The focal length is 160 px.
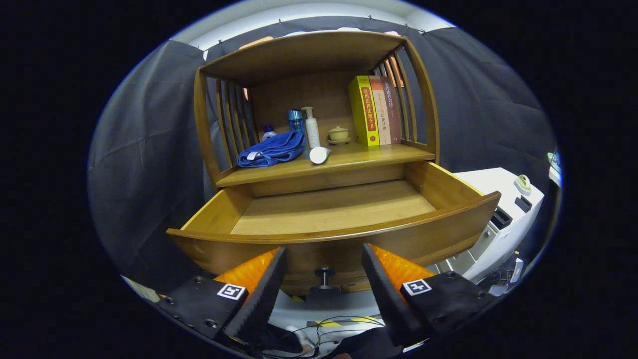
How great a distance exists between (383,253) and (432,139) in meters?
0.328

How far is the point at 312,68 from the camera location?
49.1cm

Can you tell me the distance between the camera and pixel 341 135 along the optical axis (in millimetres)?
578

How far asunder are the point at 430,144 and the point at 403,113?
0.606 ft

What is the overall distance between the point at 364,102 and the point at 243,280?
1.782 ft

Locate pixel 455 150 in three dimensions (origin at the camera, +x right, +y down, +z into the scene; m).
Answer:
(0.983, -0.306, 0.887)

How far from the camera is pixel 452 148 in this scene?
0.885 m

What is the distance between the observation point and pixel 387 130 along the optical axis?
466 millimetres

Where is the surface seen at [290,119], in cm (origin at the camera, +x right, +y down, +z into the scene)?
(-12.5, -28.7, 56.2)

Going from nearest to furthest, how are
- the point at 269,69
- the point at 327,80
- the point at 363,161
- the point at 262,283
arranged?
the point at 262,283, the point at 363,161, the point at 269,69, the point at 327,80

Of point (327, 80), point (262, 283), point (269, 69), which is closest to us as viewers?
point (262, 283)

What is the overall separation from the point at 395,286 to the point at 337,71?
781 millimetres

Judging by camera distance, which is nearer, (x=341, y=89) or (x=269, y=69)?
(x=269, y=69)

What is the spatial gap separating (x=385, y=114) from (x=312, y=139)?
0.900 feet

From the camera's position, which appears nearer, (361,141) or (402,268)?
(402,268)

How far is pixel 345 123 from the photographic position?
0.634 meters

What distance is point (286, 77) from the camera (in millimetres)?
540

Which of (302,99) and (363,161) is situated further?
(302,99)

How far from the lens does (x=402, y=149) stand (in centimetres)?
39.5

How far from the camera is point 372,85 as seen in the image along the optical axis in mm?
400

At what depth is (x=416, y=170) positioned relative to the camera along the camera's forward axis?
39.0cm

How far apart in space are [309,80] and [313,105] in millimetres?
142

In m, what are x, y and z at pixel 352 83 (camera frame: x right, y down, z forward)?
(0.108, -0.446, 0.491)
